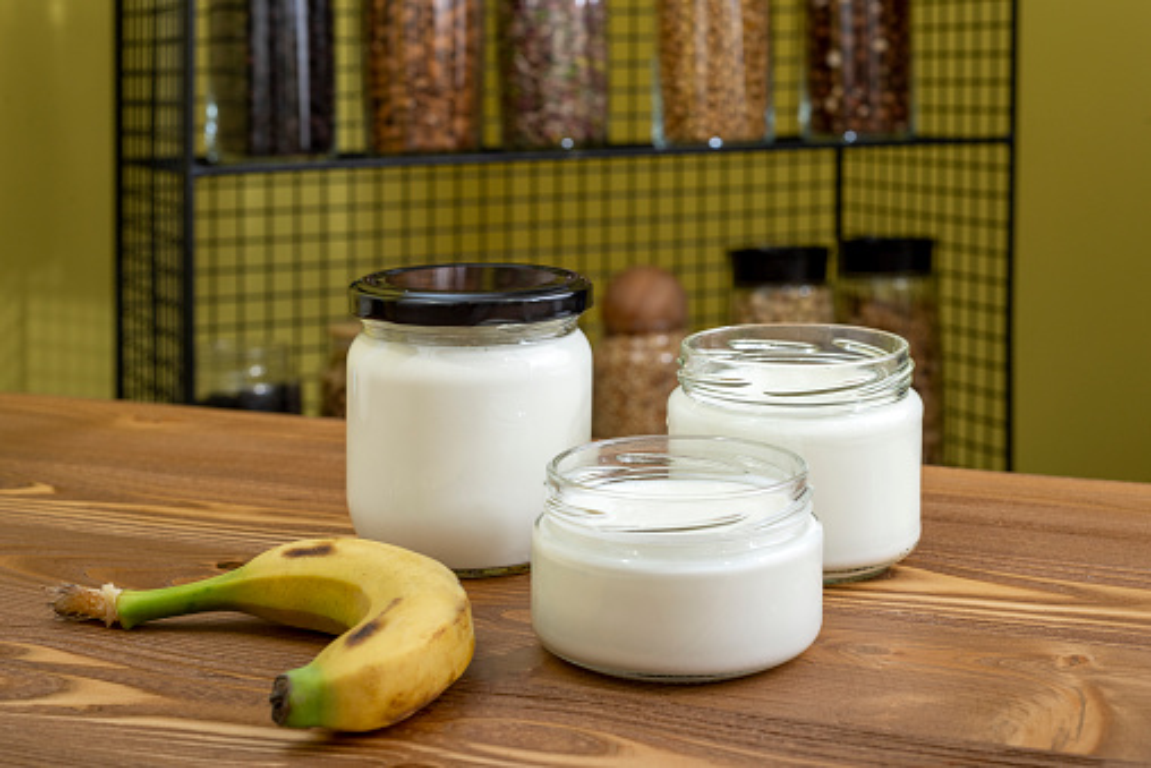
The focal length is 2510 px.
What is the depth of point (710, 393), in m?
0.868
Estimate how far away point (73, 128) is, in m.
1.754
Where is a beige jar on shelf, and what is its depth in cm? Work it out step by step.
Pixel: (637, 352)
Endpoints: (621, 436), (651, 266)
Span in the image = √((651 − 621)² + (436 − 266)²) = 173 px
Real span ≈ 10.8 cm
Depth = focal length × real span ÷ span in the image = 2510 × 10.8 ÷ 173 = 156.7 cm
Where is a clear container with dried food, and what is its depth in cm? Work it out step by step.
Pixel: (900, 311)
Endpoints: (871, 239), (941, 461)
Span in the image = √((941 − 871)² + (461 − 239)²) = 233 px
Real span ≈ 15.1 cm
Depth = focal length × real span ÷ span in the image = 2510 × 15.1 ÷ 233 = 162.7 cm
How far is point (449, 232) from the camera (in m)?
2.150
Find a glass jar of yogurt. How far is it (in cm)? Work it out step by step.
Pixel: (463, 406)
Endpoints: (431, 556), (495, 266)
Span in the image = √((495 − 431)² + (556 − 266)²) = 297 px
Real span ≈ 10.1 cm
Depth = focal length × real span ÷ span in the image = 2510 × 10.1 ÷ 297 = 85.4 cm
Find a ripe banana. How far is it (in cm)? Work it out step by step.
Pixel: (334, 599)
Endpoints: (57, 590), (474, 644)
Span in the image = √((474 − 57)² + (644 − 590)²) = 420 px
Real span ≈ 12.8 cm
Depth = focal length × real span ÷ span in the image = 2510 × 12.8 ÷ 420 = 76.5 cm
